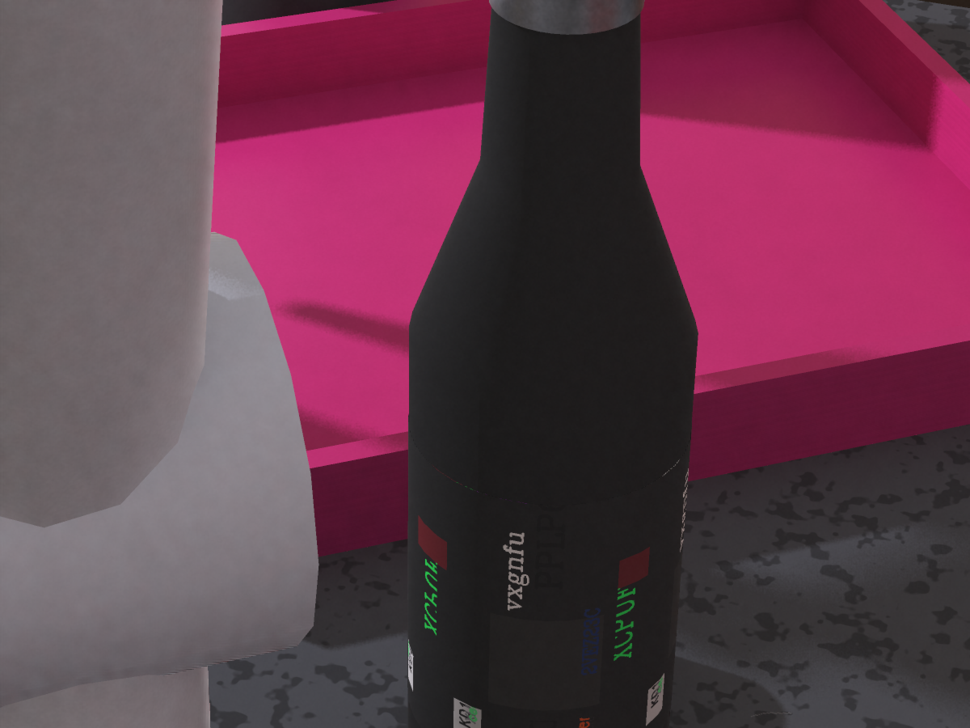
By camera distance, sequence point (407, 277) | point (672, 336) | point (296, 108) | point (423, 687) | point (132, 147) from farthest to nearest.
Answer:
1. point (296, 108)
2. point (407, 277)
3. point (423, 687)
4. point (672, 336)
5. point (132, 147)

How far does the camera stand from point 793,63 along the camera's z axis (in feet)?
3.145

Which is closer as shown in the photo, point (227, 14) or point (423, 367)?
point (423, 367)

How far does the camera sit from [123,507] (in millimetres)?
435

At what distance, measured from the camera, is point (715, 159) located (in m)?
0.902

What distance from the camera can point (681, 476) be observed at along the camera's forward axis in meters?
0.578

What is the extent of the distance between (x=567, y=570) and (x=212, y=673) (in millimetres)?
152

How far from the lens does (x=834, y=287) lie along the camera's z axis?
83.9 centimetres

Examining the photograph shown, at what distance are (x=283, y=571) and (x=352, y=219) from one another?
42.6 centimetres

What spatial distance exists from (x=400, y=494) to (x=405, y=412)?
56 mm

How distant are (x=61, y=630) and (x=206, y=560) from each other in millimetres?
26

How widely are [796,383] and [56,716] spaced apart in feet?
1.107

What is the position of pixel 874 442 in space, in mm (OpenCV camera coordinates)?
(110, 22, 777)

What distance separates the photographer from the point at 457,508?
0.569m

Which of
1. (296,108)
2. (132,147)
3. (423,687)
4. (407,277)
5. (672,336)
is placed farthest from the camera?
(296,108)

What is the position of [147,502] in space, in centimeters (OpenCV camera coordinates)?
(-5.3, 2.2, 43.6)

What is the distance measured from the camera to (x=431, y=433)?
567 millimetres

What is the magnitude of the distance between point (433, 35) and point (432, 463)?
391mm

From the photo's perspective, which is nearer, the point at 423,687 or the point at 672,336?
the point at 672,336

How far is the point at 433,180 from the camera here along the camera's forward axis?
2.912 feet

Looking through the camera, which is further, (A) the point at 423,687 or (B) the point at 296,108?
(B) the point at 296,108

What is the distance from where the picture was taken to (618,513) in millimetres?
565

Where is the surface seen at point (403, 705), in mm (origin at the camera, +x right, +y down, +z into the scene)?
(-20, 84, 681)
